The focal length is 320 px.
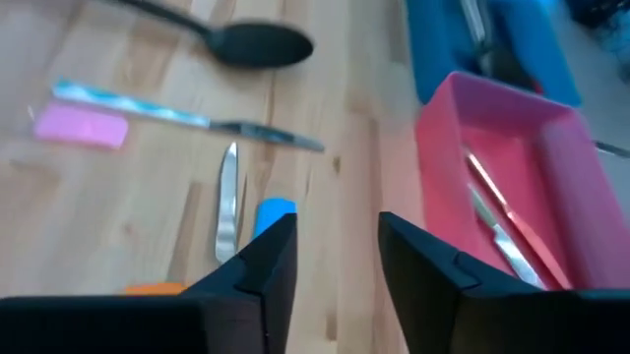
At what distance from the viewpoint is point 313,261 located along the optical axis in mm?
265

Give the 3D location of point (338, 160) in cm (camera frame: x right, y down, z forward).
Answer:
(2.4, -1.4, 31.5)

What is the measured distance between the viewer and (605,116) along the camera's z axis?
7.160 ft

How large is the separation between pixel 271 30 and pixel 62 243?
25.5cm

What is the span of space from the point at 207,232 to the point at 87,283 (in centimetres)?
8.3

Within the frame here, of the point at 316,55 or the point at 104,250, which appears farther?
the point at 316,55

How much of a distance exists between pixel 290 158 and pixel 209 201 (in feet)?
0.275

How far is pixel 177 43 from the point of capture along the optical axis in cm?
31.5

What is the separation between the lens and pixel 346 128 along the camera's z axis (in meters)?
0.336

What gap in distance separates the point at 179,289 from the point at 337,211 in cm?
14.2

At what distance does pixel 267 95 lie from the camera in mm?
322

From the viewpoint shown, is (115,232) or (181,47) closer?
(115,232)

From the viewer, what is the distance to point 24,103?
0.246 metres

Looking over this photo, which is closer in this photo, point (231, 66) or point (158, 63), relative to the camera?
point (158, 63)

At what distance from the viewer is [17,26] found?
0.271 m

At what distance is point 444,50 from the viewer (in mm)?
344

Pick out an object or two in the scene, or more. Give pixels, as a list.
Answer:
- blue handle [274, 210]

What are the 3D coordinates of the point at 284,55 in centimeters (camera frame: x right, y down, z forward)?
(-2.8, -11.7, 31.3)
